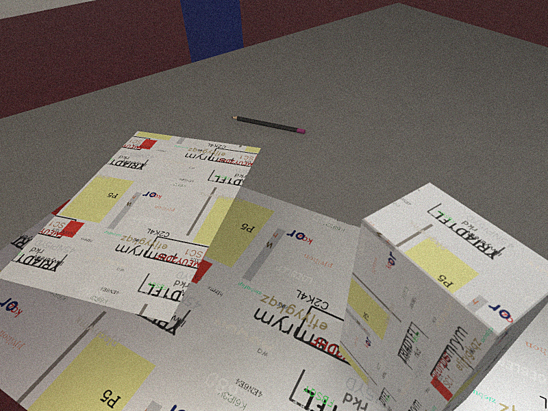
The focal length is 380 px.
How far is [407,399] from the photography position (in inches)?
10.53

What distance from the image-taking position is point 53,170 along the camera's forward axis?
550 mm

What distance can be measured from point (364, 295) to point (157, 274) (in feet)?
0.786

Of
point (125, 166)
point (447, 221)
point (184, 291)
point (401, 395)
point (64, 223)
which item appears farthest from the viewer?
point (125, 166)

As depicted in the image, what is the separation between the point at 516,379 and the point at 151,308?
0.334 m

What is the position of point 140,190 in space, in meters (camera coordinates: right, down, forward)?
(-0.180, -0.021, 0.511)

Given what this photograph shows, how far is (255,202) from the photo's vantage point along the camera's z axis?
1.595 feet

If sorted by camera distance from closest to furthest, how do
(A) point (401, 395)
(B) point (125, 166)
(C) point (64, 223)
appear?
(A) point (401, 395), (C) point (64, 223), (B) point (125, 166)

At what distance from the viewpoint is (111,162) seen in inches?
21.98

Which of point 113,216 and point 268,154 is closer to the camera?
point 113,216

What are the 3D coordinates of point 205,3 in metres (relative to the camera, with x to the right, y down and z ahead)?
(-0.385, -1.131, 2.127)

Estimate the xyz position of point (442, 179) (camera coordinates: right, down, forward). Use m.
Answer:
(0.225, -0.034, 0.506)

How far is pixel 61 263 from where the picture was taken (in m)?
0.425

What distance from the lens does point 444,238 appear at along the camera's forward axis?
0.212 m

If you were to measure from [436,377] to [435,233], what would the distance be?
8.7 cm

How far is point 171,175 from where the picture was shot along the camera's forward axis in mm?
532

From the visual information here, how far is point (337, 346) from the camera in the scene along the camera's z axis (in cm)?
34.4

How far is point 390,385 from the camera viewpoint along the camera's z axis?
0.282 meters

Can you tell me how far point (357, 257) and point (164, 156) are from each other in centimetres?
39.9

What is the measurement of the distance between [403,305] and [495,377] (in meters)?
0.169

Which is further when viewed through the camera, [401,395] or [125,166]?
[125,166]

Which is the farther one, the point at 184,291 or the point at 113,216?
the point at 113,216
